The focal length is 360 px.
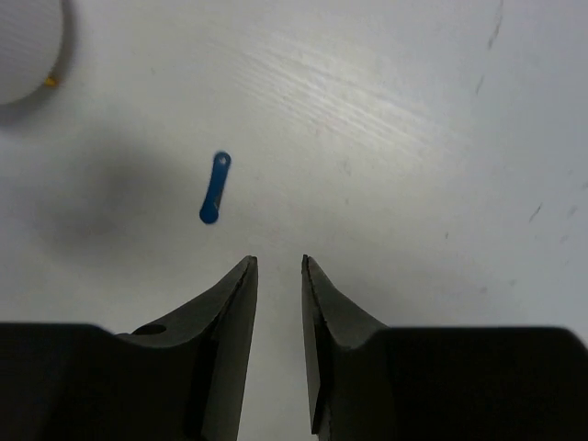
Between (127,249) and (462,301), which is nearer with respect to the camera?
(462,301)

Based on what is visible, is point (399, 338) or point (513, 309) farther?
point (513, 309)

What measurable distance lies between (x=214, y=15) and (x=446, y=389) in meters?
0.328

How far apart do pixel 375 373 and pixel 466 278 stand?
0.277 m

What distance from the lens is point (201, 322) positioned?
81 millimetres

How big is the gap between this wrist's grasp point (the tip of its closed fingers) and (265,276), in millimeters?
167

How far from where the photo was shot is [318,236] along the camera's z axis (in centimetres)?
29.9

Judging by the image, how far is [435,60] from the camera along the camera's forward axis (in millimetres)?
265

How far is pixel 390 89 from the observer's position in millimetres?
274

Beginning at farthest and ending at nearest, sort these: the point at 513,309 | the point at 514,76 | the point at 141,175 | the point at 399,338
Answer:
1. the point at 141,175
2. the point at 513,309
3. the point at 514,76
4. the point at 399,338

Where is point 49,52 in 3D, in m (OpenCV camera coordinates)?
(-0.211, -0.149, 0.306)

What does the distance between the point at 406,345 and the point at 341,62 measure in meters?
0.282

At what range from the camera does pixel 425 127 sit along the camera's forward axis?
0.273 metres

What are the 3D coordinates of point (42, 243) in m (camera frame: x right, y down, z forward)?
(-0.248, 0.018, 0.351)

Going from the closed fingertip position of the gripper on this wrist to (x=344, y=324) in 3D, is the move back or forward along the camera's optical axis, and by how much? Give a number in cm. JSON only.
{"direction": "back", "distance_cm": 7.0}

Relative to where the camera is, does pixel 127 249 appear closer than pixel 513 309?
No

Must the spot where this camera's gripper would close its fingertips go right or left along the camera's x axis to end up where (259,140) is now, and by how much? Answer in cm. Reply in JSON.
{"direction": "left", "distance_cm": 2.2}

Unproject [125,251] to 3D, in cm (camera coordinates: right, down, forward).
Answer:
(-15.8, 2.4, 33.5)

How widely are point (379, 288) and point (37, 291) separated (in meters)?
0.337

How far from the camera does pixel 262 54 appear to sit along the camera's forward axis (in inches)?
11.32

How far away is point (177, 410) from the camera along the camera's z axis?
6.0 cm

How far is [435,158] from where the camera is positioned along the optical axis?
10.82 inches

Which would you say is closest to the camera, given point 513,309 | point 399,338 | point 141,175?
point 399,338

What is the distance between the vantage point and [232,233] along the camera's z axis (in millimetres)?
313

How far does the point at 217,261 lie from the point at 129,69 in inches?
7.24

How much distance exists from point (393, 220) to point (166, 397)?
25.3cm

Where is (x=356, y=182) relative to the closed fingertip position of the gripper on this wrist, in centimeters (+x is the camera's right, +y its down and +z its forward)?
(5.6, -5.1, 13.9)
